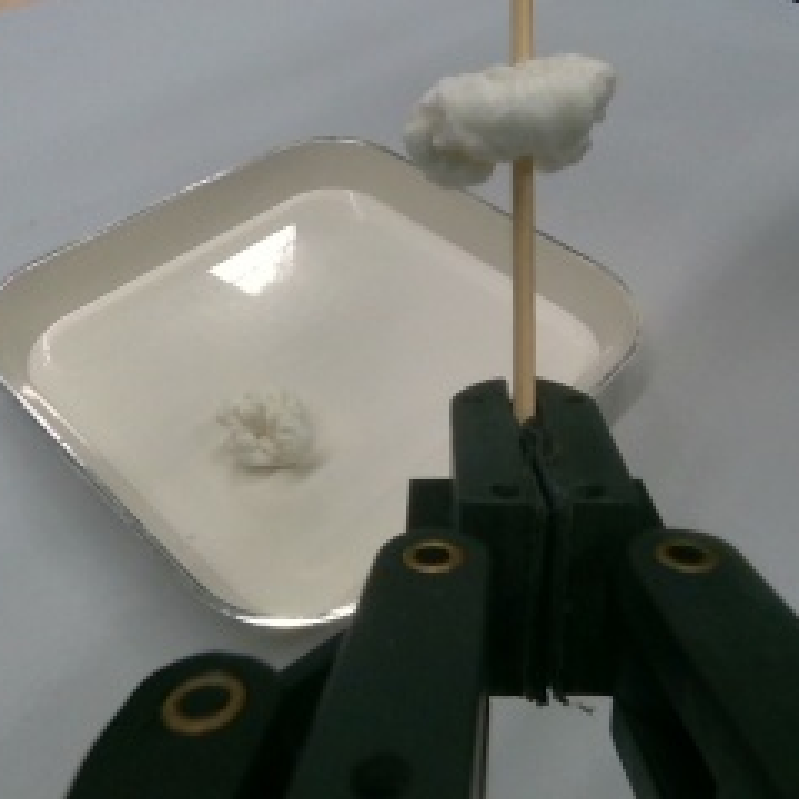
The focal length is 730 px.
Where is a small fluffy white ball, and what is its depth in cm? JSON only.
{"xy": [267, 441], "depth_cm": 18.5}
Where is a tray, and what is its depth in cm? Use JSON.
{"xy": [307, 277], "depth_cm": 24.1}
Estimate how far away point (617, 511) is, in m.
0.078
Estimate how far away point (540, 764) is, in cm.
14.8
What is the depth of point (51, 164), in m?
0.280
